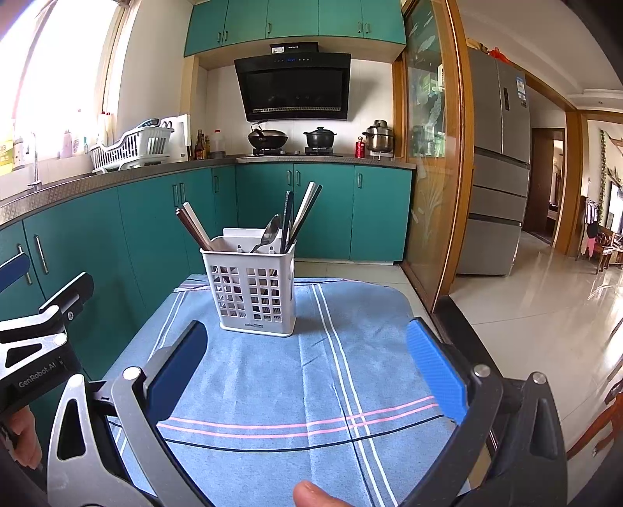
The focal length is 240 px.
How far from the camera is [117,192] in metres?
0.58

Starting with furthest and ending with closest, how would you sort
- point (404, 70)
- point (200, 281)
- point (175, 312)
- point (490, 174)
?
point (404, 70)
point (490, 174)
point (200, 281)
point (175, 312)

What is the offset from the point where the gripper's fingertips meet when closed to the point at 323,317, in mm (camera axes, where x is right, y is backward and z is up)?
(29, -322, -86)

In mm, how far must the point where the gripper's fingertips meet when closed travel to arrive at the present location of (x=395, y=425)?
237

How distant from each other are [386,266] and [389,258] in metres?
0.07

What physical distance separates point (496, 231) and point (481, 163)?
1.822 ft

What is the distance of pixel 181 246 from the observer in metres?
1.02

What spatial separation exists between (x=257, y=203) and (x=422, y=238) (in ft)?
3.89

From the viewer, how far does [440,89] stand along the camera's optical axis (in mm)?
1009

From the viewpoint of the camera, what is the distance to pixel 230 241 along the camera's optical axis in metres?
0.42

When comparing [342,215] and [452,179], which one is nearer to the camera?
[452,179]

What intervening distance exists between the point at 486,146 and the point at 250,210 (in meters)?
1.84

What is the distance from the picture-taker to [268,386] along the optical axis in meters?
0.30

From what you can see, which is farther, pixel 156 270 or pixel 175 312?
pixel 156 270

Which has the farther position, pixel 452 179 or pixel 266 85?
pixel 266 85

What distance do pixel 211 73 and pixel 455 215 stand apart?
2411mm

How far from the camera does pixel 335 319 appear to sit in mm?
443

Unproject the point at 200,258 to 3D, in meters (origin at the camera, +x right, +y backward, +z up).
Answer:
(-0.588, -1.223, -0.029)

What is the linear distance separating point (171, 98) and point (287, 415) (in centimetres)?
207.4

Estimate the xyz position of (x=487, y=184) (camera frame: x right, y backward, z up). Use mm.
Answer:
(1324, -1352, 506)

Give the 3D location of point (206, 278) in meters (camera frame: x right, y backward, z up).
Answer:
(-0.263, -0.578, -0.065)

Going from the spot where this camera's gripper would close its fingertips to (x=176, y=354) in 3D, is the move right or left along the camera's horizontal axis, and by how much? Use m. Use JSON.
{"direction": "left", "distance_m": 0.052}

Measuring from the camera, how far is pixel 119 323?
600mm

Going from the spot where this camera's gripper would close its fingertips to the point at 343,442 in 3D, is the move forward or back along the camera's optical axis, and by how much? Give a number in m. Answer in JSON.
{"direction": "forward", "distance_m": 0.089}

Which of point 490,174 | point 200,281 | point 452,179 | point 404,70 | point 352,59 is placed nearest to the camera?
point 200,281

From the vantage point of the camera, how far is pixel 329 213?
1.71 meters

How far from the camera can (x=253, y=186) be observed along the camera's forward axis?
166.1cm
